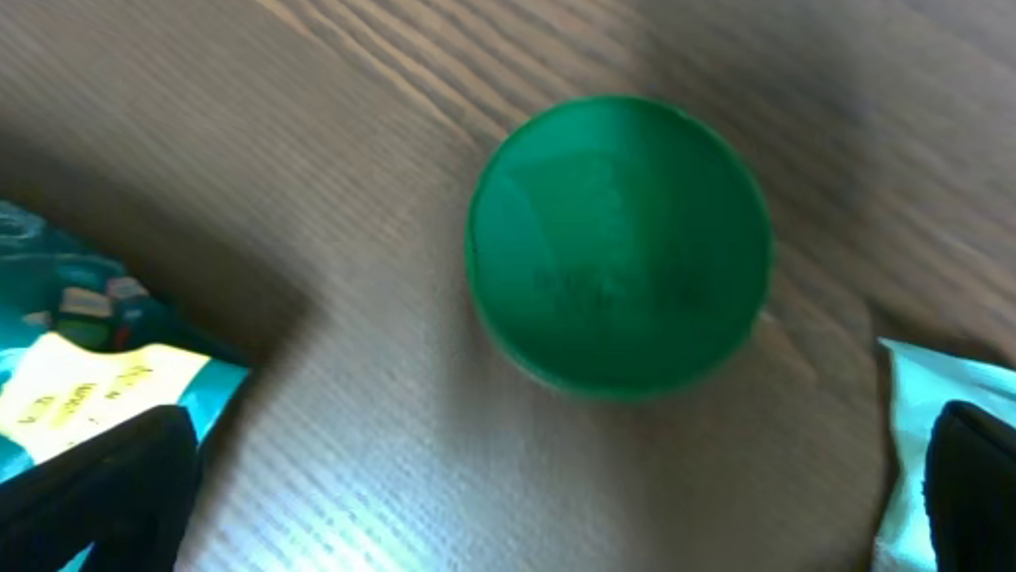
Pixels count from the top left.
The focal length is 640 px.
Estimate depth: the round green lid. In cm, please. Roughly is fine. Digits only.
14

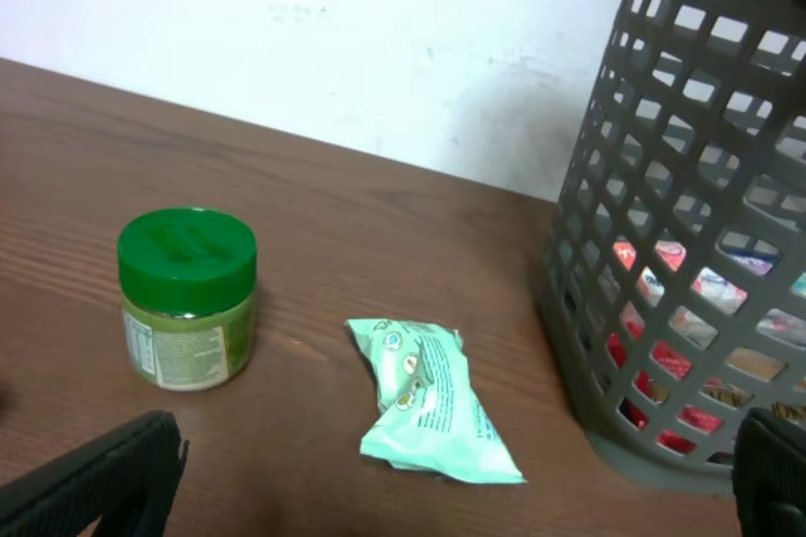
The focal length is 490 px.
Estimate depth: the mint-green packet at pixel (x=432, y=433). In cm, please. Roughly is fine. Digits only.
24

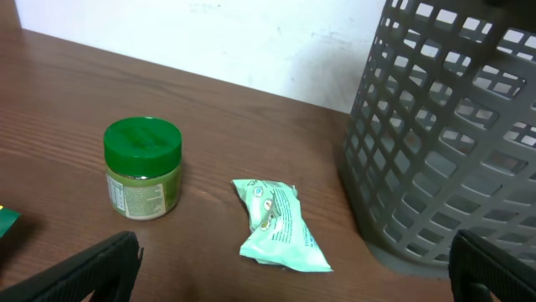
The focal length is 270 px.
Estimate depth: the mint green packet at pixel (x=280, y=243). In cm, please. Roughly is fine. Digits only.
24

